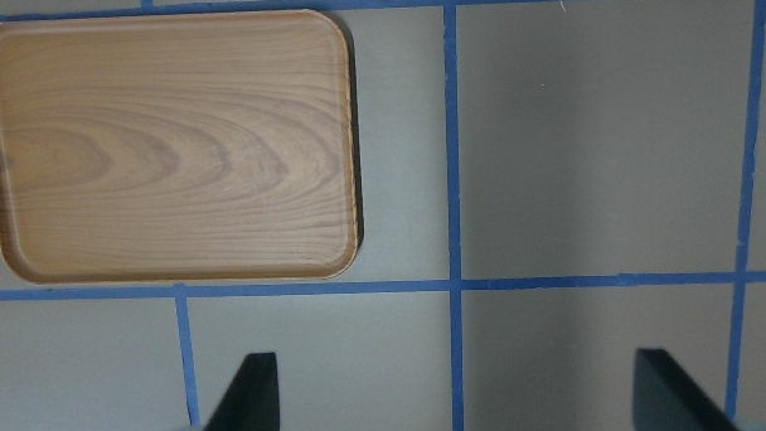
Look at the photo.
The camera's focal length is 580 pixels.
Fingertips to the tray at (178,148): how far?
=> 39.2 cm
